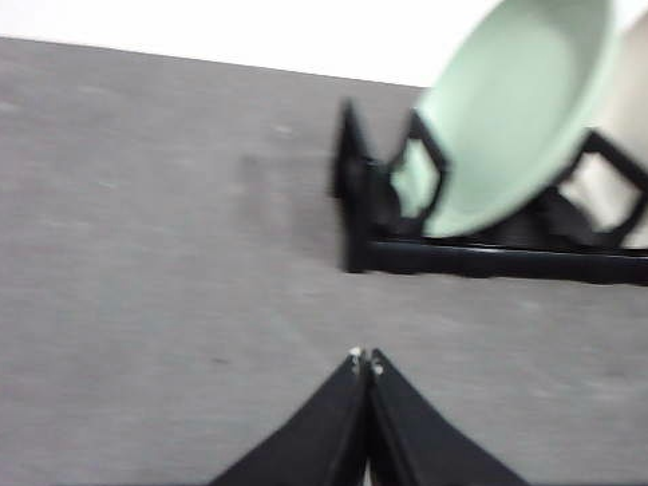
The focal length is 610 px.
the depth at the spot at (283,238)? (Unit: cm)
approx. 41.5 cm

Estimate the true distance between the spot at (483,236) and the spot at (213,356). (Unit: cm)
approx. 20.7 cm

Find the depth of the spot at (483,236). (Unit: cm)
approx. 41.6 cm

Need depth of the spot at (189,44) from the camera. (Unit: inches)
approx. 28.3 in

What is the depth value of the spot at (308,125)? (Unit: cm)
approx. 59.9 cm

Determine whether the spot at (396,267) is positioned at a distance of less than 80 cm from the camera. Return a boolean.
true

